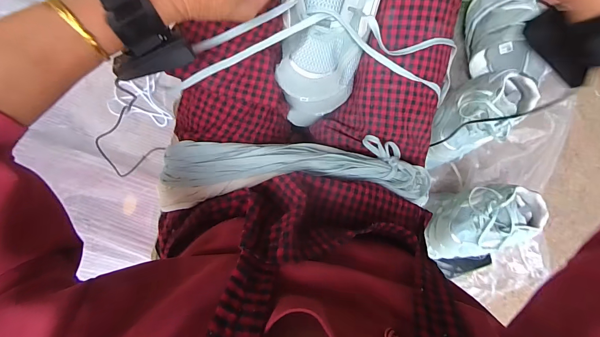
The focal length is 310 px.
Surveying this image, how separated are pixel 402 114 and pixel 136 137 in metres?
0.632

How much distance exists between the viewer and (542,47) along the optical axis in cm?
26.2

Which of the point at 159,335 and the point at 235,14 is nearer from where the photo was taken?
the point at 159,335

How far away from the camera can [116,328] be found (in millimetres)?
179

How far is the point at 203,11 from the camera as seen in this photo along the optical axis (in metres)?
0.262

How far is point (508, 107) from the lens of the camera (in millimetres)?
621

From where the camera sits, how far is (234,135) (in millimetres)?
378

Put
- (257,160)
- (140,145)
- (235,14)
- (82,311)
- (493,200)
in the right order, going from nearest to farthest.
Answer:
(82,311) < (235,14) < (257,160) < (493,200) < (140,145)

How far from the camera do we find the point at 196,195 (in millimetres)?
374

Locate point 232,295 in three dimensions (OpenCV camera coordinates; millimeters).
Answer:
(-47, 89, 214)

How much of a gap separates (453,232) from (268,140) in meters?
0.508

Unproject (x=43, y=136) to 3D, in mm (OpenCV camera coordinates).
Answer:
(-590, -74, 708)

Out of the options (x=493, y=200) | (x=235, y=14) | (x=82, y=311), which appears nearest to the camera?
(x=82, y=311)

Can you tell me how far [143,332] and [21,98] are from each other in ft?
0.584

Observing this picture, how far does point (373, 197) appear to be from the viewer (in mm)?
356

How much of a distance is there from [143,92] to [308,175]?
57.6 centimetres

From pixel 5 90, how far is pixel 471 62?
2.825 ft

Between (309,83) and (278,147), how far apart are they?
85mm

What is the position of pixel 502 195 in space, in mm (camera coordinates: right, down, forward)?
(435, 58, 661)

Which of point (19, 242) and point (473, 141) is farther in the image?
point (473, 141)

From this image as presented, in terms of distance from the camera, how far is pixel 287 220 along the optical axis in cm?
28.2

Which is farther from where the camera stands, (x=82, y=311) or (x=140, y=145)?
(x=140, y=145)

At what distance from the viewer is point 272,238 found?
26.8 cm
